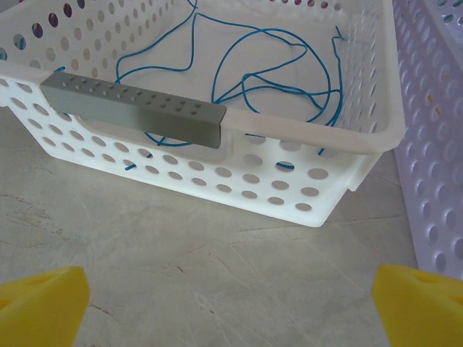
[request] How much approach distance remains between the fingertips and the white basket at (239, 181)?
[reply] 2.3 inches
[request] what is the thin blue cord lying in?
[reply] the white basket
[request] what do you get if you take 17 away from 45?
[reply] 45 minus 17 is 28.
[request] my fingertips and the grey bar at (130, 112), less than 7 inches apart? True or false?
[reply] True
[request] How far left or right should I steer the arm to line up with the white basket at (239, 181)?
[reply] Right: 0.2 inches
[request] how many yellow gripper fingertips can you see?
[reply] two
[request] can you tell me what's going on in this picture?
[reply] a white plastic basket with round holes and a grey handle sits on a greyish stone-like surface, with a tangle of thin blue cord in it. part of a light purple holed basket shows on the right. two yellow gripper fingertips poke in at the bottom corners.
